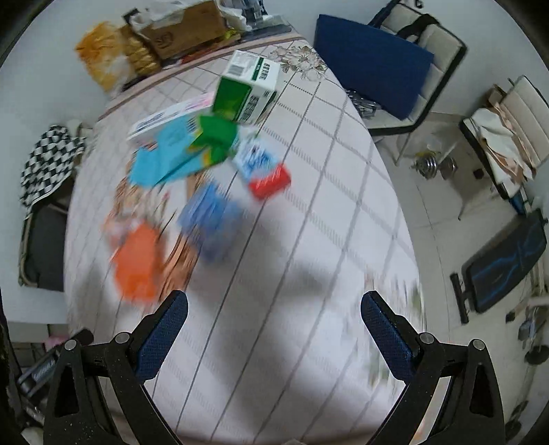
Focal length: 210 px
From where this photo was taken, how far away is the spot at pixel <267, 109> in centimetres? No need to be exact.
In camera coordinates, the spot at pixel <267, 109> has a depth of 33 cm.

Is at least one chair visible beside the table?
Yes, there is.

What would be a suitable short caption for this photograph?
Gripper above a table of colourful packages

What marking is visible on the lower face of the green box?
It bears a set of dark, barcode-like stripes on a white background.

